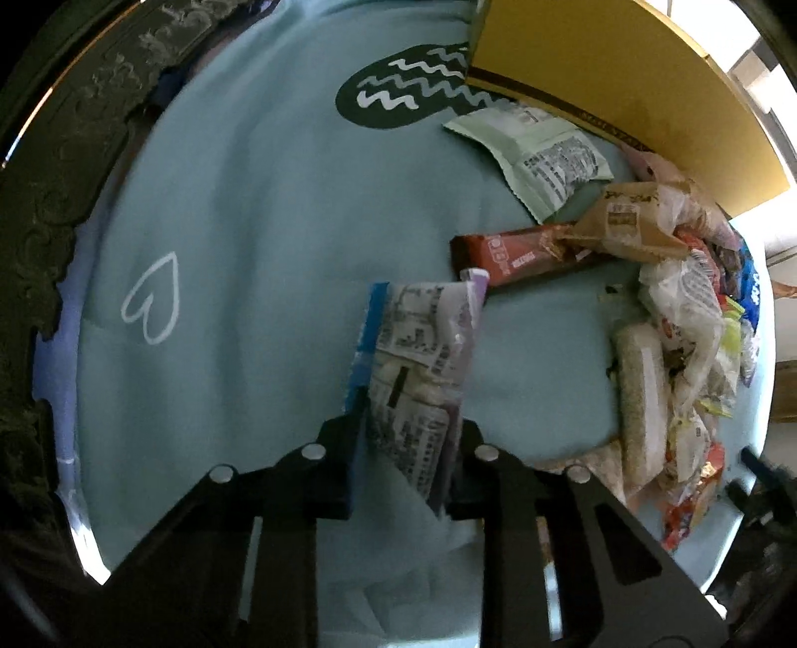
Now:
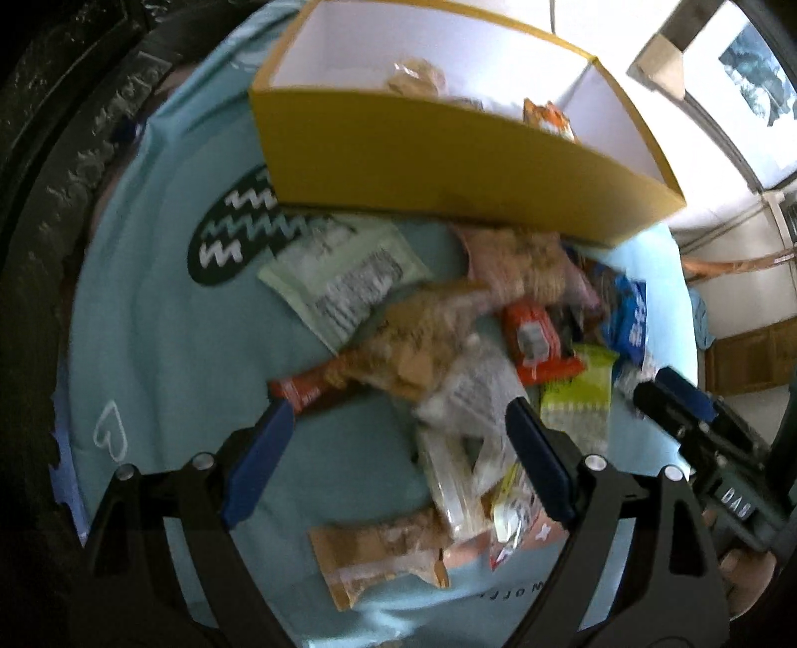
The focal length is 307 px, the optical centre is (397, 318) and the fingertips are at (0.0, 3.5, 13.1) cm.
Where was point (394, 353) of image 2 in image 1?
[643, 211]
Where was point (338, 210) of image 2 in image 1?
[528, 96]
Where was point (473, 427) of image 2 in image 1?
[693, 320]
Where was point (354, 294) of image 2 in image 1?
[568, 164]
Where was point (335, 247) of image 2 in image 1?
[539, 119]
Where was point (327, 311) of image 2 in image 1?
[540, 172]
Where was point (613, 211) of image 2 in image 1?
[742, 175]
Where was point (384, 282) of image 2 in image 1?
[588, 166]
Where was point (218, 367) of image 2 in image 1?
[374, 212]
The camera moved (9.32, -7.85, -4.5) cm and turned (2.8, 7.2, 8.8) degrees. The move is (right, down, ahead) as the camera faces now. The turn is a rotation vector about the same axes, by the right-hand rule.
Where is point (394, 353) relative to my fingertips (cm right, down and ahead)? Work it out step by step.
Same point in image 1: (643, 211)
Lens distortion: too large to triangulate
Depth by eye ≈ 16.3 cm
Right of the camera = (x - centre x) * depth / focal length = (394 - 397) * 16.3 / 307 = -0.2 cm
Down from the camera = (y - centre y) * depth / focal length = (353 - 318) * 16.3 / 307 = 1.9 cm
From the fingertips = (right, down, depth) - fingertips = (-0.2, 1.9, 16.3) - (0.0, 3.5, 13.1) = (-0.2, -1.6, 3.2) cm
If I closed now, would that point be between the fingertips? no
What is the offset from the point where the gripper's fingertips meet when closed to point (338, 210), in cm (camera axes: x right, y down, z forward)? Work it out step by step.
Same point in image 1: (528, 96)
Lens distortion: too large to triangulate
Depth by eye ≈ 22.3 cm
Right of the camera ≈ -4.5 cm
Down from the camera ≈ -8.2 cm
From the fingertips = (right, down, depth) - fingertips = (-4.5, -8.2, 22.3) - (0.0, 3.5, 13.1) = (-4.5, -11.7, 9.2) cm
If I closed now, would that point be between the fingertips? no
